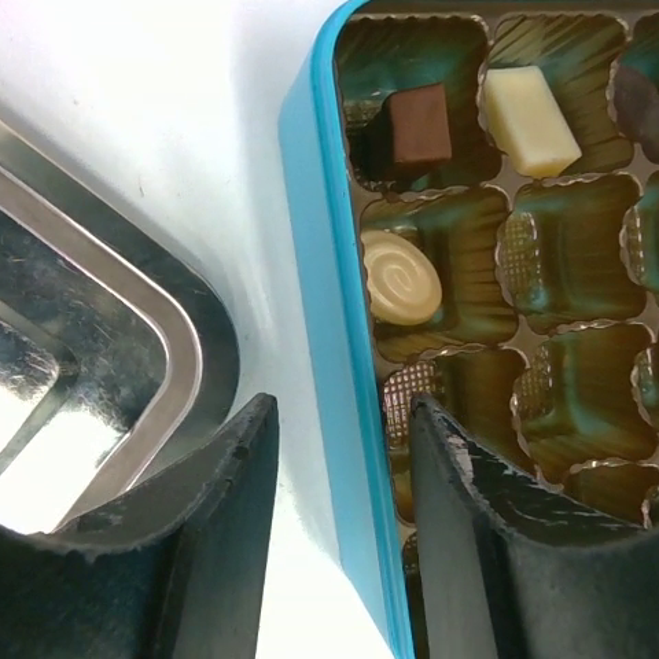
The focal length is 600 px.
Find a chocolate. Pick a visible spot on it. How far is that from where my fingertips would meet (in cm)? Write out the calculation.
Where the fingertips would meet: at (342, 405), depth ≈ 14.9 cm
Chocolate: at (407, 133), depth ≈ 16.0 cm
Ahead = object depth - fingertip depth = 16.0 - 14.9 = 1.1 cm
Right of the fingertips ≈ 1.7 cm
Down from the fingertips ≈ -7.2 cm
Total distance = √(ahead² + right² + down²) = √(1.1² + 1.7² + (-7.2)²) = 7.5 cm
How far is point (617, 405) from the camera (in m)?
0.182
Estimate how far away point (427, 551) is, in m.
0.109
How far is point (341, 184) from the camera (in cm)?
13.6
